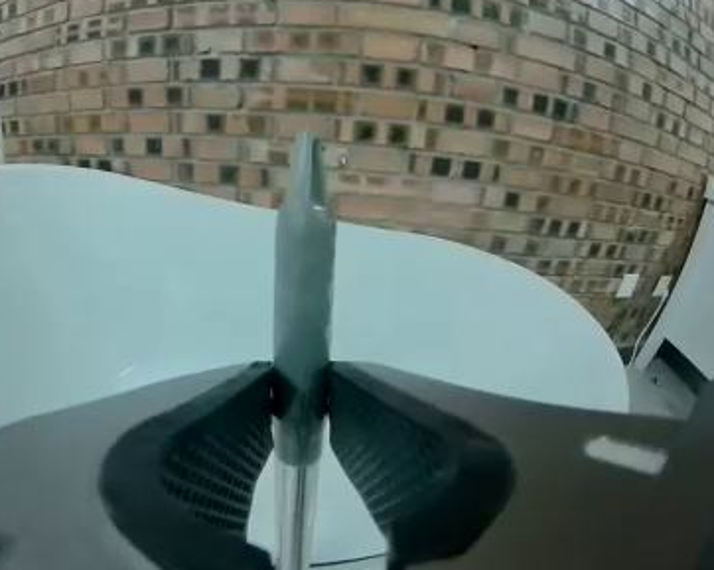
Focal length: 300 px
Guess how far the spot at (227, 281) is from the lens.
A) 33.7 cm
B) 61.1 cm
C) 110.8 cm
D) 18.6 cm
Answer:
B) 61.1 cm
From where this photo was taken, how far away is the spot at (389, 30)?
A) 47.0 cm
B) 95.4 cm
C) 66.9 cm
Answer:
A) 47.0 cm
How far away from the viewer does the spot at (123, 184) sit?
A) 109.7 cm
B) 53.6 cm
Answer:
B) 53.6 cm
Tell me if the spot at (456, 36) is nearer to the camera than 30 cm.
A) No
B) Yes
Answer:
A) No
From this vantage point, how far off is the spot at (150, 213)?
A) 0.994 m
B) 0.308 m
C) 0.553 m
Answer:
C) 0.553 m
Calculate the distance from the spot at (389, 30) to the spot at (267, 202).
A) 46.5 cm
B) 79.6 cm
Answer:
A) 46.5 cm
